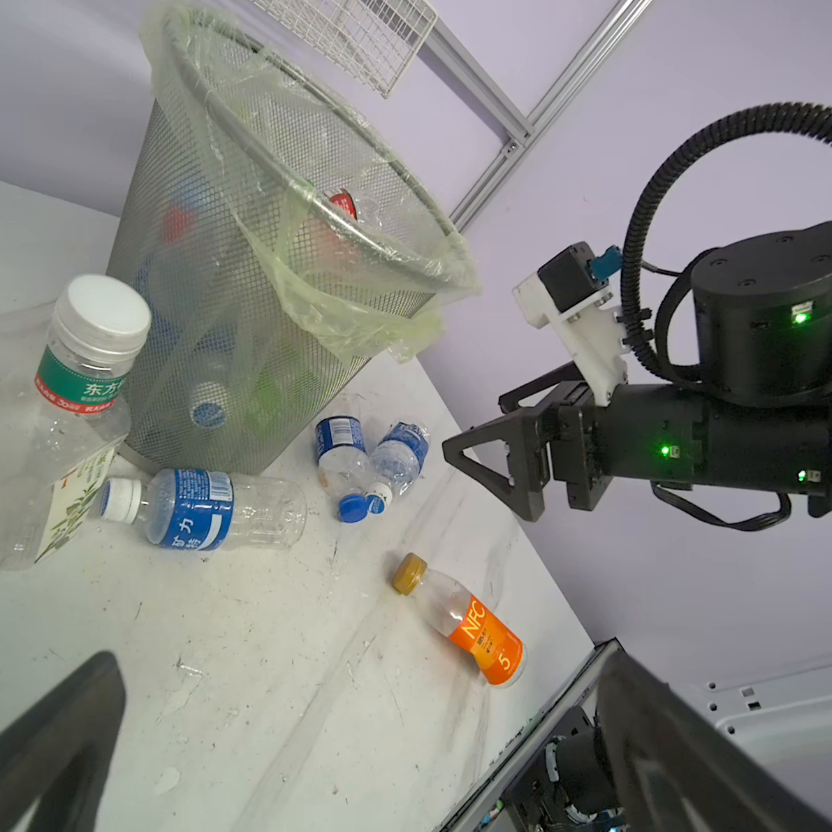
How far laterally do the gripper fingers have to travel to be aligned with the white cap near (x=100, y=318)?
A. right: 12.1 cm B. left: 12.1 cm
B
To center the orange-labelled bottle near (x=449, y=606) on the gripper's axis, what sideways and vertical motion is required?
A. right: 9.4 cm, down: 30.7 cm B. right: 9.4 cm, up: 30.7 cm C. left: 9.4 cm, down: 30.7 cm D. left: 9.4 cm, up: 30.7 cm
A
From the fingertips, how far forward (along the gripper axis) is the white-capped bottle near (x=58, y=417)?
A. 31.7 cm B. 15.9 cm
B
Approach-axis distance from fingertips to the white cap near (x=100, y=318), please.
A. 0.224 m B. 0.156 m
B
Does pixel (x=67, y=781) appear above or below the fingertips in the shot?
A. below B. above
A
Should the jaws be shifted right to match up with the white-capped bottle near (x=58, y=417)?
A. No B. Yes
A
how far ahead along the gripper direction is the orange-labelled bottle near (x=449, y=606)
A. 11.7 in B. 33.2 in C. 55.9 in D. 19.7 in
A
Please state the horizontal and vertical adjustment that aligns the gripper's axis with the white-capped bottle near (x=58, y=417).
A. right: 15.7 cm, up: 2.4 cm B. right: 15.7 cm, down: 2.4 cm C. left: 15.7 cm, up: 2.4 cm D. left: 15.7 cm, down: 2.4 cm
D
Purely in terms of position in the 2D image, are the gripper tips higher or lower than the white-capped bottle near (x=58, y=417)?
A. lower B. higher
A
